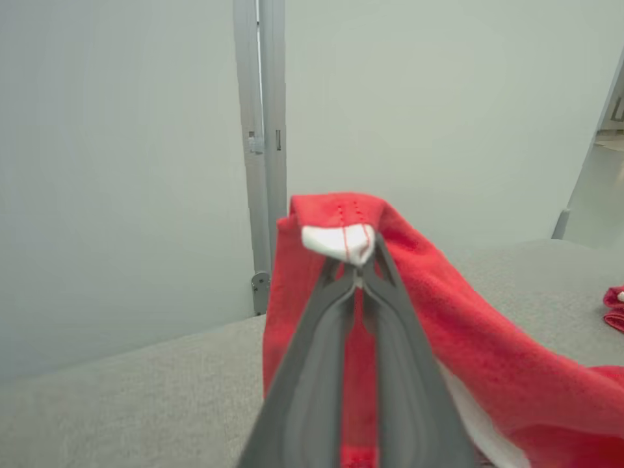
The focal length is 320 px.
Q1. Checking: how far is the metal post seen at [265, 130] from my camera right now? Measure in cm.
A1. Around 53.5 centimetres.

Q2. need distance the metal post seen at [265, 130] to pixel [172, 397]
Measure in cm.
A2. Roughly 41.1 centimetres.

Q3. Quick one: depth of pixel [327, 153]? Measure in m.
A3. It's 0.591 metres away.

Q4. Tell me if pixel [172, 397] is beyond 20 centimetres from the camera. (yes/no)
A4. yes

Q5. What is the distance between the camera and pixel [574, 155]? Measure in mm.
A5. Pixel [574, 155] sits about 872 millimetres away.

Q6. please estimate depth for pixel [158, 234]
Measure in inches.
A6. Its depth is about 20.9 inches.

